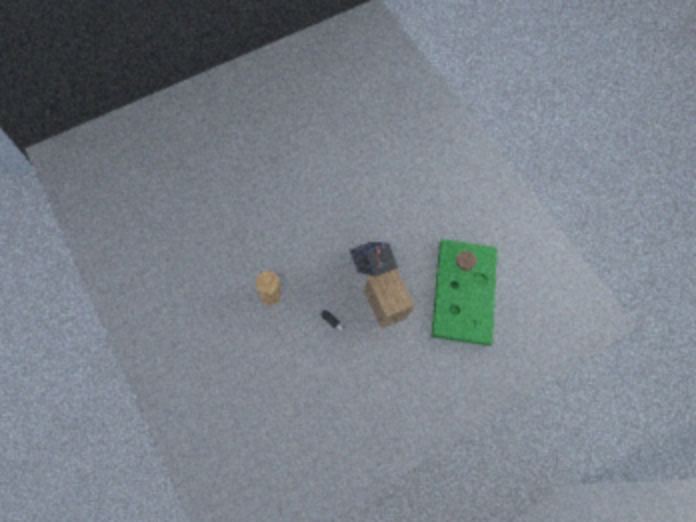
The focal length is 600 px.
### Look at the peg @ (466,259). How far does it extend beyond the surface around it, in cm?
1

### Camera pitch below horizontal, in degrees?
69

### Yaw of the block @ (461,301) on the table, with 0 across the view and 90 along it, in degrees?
82

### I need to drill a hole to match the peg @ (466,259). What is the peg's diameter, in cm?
4

